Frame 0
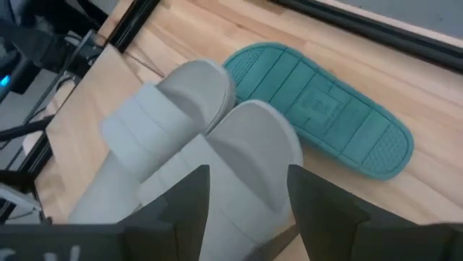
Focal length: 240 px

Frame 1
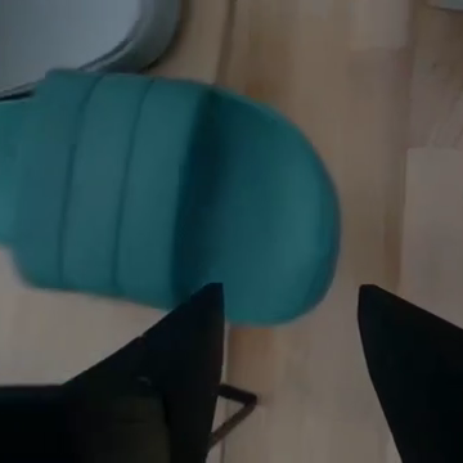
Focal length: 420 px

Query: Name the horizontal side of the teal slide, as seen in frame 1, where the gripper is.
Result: Right.
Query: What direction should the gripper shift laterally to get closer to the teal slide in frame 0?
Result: Right.
